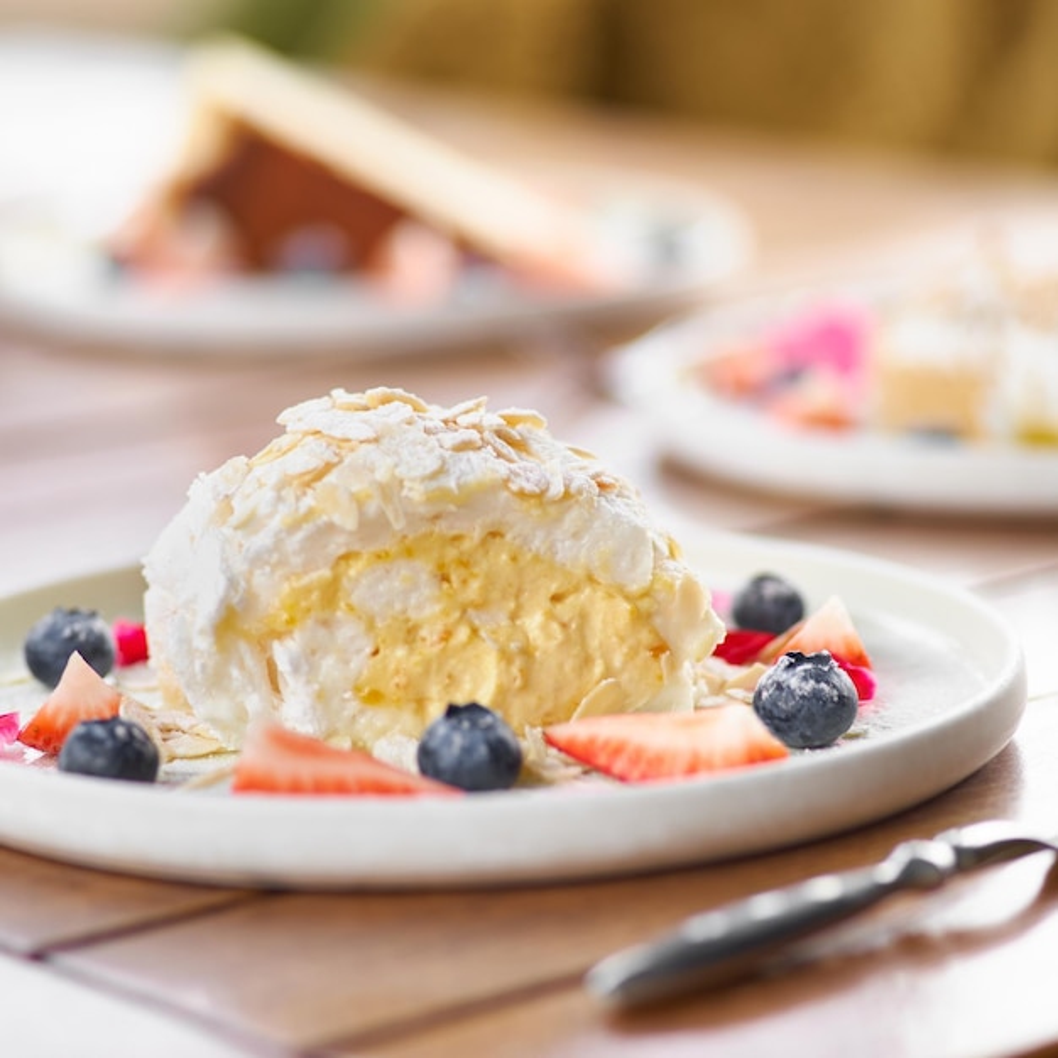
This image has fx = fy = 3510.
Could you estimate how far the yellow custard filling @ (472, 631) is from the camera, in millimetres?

It's about 538 mm away.

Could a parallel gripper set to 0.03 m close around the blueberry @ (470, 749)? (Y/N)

Y.

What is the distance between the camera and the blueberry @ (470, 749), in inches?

The camera is 19.9 in from the blueberry @ (470, 749).

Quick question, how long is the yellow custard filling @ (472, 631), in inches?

Probably 2.7 in.

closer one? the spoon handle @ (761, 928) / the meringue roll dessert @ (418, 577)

The spoon handle.

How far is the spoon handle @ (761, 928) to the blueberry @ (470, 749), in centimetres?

They're about 6.7 cm apart.

